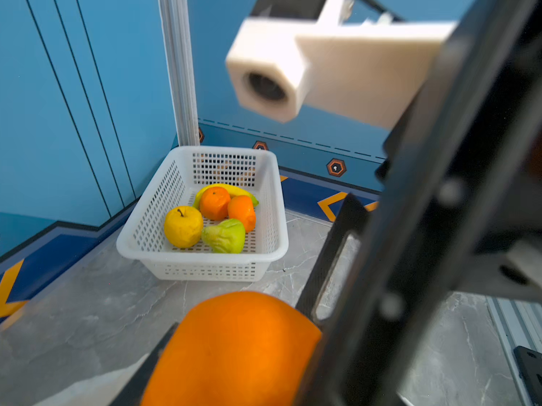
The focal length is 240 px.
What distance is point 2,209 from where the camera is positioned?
338 mm

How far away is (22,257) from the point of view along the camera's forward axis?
0.378 meters

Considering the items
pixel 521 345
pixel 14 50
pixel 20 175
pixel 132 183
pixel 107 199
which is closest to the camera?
pixel 14 50

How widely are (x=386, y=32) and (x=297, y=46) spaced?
3.0 centimetres

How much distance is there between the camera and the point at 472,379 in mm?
364

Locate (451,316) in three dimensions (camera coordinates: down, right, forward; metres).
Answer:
(0.181, 0.309, 0.436)

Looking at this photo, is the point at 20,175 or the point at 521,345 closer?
the point at 20,175

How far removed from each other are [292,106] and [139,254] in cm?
32.9

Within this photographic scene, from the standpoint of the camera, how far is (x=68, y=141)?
1.316 ft

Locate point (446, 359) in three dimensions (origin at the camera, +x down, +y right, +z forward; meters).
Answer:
(0.218, 0.262, 0.381)

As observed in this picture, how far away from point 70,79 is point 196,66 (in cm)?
27.6

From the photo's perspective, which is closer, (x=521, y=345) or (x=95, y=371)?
(x=95, y=371)

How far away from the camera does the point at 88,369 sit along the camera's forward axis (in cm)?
32.0

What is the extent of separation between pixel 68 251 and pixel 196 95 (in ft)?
1.432

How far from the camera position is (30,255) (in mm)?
389

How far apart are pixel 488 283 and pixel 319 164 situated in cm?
51.9

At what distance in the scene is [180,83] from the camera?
587 mm

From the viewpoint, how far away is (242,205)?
1.673 ft

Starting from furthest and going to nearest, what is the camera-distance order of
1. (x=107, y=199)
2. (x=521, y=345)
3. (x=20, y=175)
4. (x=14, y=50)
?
(x=107, y=199) > (x=521, y=345) > (x=20, y=175) > (x=14, y=50)

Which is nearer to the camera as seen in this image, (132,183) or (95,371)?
(95,371)

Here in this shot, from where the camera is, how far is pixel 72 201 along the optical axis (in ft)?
1.426

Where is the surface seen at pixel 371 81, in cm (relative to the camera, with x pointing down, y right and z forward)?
(-4.3, 3.7, 9.2)

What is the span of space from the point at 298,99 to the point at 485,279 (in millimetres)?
96
